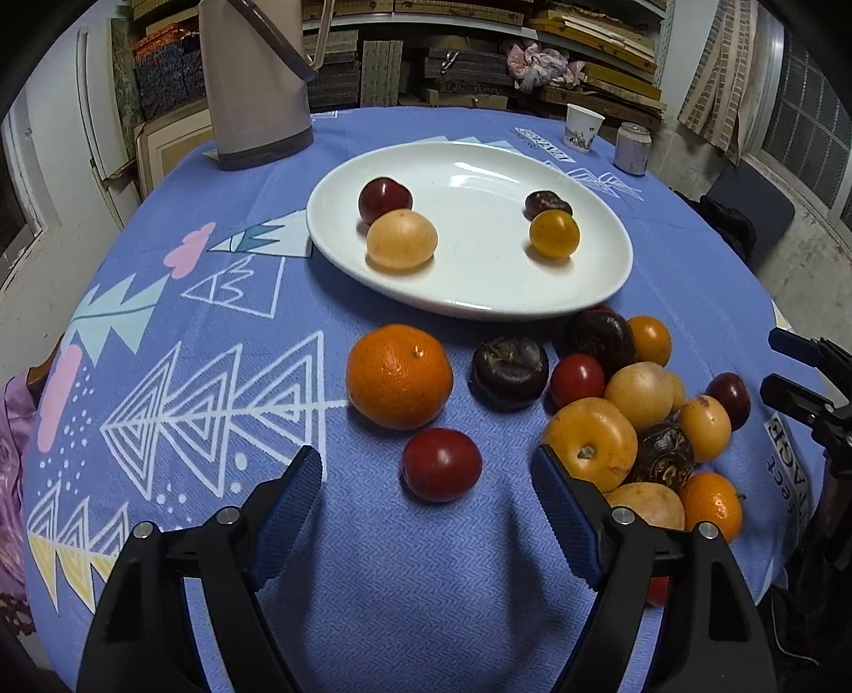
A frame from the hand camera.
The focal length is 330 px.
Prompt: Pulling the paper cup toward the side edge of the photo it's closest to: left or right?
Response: right

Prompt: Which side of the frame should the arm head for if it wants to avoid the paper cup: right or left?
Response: left

